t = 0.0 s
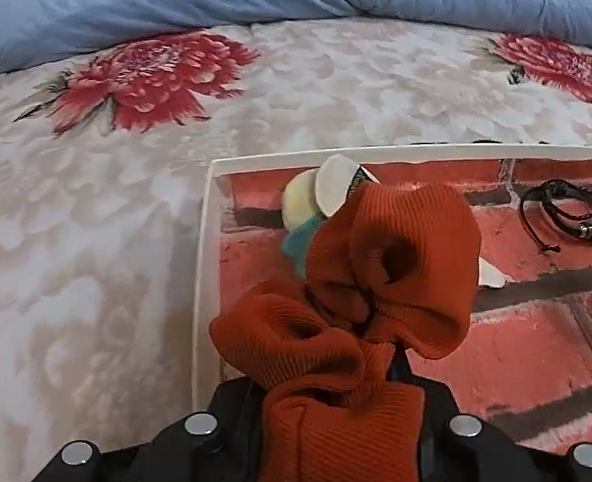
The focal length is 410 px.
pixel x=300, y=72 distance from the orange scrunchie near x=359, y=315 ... 38 cm
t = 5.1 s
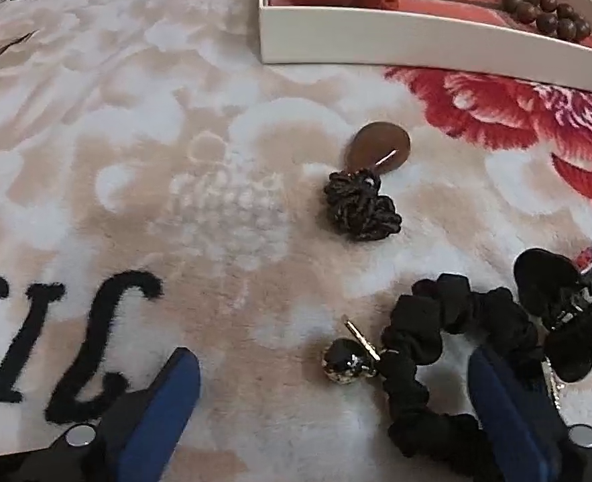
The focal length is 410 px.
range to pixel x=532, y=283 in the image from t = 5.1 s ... 12 cm
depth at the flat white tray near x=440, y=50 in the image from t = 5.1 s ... 21 cm
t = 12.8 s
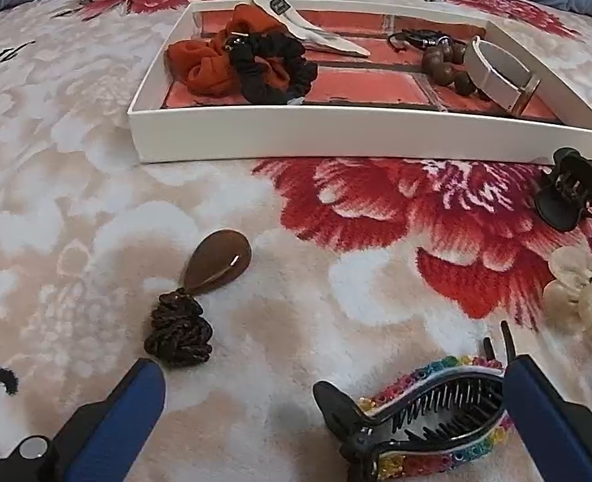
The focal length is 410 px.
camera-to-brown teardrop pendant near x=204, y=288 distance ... 18 cm
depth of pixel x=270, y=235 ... 20 cm
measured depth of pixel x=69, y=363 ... 15 cm
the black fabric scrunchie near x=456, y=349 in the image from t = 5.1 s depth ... 12 cm
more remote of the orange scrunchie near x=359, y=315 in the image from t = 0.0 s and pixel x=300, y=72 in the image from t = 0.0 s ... pixel x=300, y=72 in the image from t = 0.0 s
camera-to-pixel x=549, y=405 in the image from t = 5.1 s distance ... 7 cm
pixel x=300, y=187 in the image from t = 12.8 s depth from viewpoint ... 22 cm
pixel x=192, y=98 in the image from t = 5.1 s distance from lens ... 20 cm
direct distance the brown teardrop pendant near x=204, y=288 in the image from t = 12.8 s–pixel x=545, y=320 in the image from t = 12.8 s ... 16 cm
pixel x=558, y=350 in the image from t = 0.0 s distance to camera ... 19 cm
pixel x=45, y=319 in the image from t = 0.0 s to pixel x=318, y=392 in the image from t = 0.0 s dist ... 20 cm
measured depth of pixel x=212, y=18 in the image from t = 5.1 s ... 25 cm
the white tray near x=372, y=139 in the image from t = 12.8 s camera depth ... 23 cm
